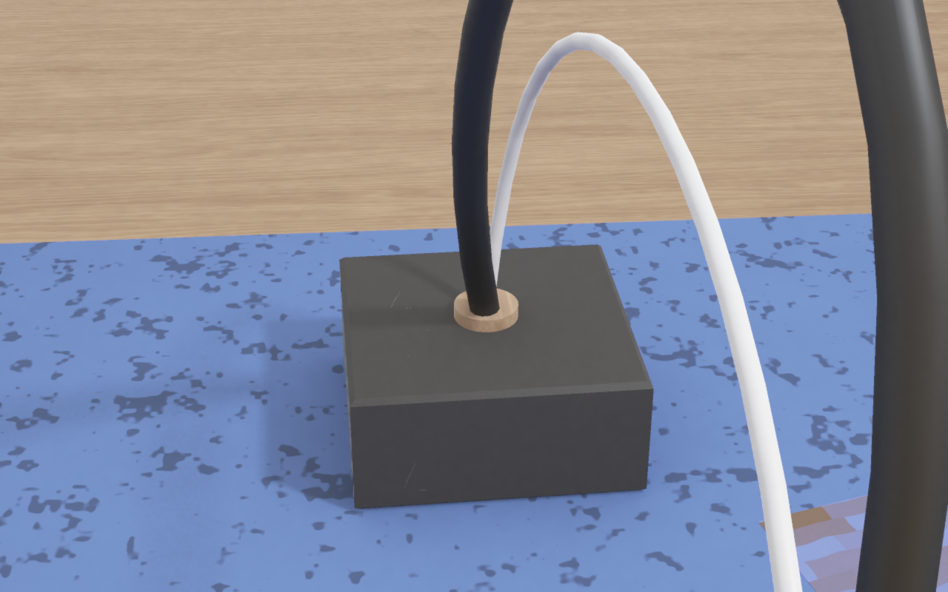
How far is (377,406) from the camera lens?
1.757ft

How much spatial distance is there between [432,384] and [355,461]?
38 mm

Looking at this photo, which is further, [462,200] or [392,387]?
[392,387]

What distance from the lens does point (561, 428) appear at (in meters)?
0.549

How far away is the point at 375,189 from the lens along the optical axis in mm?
2766

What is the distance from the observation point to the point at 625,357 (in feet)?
1.831

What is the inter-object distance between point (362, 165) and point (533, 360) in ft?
7.612

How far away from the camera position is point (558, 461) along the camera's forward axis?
55.6 centimetres

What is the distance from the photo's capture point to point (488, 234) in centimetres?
53.0

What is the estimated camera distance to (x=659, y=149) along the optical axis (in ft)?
9.542

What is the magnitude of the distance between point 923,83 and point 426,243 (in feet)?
1.706

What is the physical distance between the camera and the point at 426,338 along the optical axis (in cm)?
56.8

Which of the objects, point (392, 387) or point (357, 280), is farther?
point (357, 280)

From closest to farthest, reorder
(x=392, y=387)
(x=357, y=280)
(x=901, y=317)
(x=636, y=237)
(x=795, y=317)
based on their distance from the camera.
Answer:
(x=901, y=317) → (x=392, y=387) → (x=357, y=280) → (x=795, y=317) → (x=636, y=237)

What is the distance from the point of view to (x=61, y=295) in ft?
2.256

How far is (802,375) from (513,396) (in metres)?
0.152

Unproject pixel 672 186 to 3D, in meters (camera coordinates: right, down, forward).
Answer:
(0.352, -0.194, 2.777)

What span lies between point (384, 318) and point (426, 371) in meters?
0.039

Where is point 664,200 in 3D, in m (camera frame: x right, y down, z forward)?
(0.333, -0.167, 2.733)

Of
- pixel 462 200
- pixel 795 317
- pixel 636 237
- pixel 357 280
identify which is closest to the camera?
pixel 462 200

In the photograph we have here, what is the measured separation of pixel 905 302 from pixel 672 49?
3188 mm

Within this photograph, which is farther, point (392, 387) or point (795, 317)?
point (795, 317)

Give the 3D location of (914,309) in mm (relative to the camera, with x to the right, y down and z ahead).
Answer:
(60, 2, 214)
